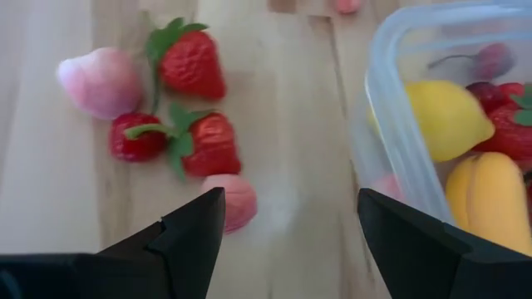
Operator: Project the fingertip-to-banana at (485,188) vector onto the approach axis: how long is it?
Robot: About 0.018 metres.
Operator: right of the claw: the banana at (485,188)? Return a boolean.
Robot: True
